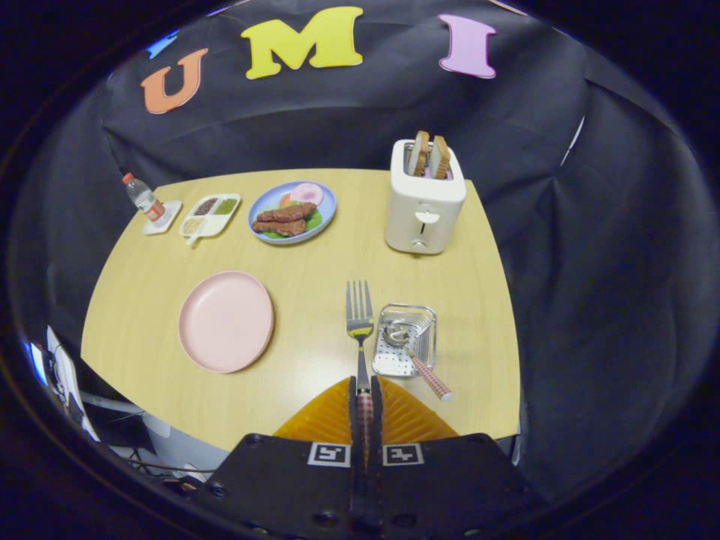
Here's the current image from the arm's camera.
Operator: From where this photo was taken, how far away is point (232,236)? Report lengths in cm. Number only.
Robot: 51.1
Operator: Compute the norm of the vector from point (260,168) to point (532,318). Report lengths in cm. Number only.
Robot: 129.6
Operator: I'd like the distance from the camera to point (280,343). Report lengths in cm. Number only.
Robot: 37.2
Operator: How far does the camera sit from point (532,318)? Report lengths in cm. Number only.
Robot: 83.9
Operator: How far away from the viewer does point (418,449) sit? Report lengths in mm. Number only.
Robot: 56
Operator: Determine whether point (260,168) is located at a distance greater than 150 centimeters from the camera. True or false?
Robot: false
